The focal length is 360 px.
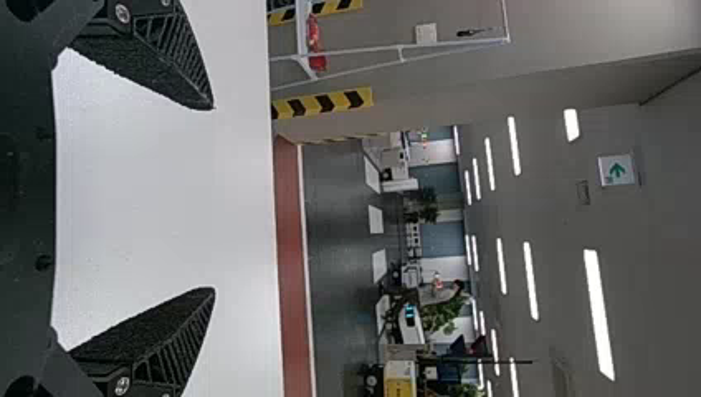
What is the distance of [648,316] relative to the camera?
2.77 meters

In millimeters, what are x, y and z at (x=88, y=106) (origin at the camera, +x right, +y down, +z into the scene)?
(-217, -73, 289)

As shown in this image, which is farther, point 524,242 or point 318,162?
point 524,242

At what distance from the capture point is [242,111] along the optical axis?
0.54 m

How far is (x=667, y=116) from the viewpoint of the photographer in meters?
2.37

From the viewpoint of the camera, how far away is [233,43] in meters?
0.53

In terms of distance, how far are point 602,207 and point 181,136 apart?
12.704 feet

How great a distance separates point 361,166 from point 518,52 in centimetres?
457.1

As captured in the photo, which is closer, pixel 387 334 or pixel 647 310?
pixel 647 310

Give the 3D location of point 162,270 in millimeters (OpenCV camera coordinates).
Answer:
(-190, 72, 352)

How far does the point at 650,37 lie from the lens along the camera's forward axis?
6.261ft

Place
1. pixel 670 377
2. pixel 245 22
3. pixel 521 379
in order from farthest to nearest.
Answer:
pixel 521 379, pixel 670 377, pixel 245 22

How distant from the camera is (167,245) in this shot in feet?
1.19

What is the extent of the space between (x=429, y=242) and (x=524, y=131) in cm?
565.6

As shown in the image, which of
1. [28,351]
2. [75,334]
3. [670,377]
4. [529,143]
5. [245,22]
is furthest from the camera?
[529,143]

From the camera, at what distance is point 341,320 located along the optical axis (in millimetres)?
4136

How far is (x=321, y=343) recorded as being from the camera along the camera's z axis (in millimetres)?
3401

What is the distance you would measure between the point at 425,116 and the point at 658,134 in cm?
161.0

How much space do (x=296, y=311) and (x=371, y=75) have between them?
6.133 feet

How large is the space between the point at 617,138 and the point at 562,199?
4.768 feet

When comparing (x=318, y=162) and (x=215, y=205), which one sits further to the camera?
(x=318, y=162)

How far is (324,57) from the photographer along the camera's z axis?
2.12 m

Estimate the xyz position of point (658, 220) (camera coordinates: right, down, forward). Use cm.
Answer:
(217.7, 17.2, 255.4)
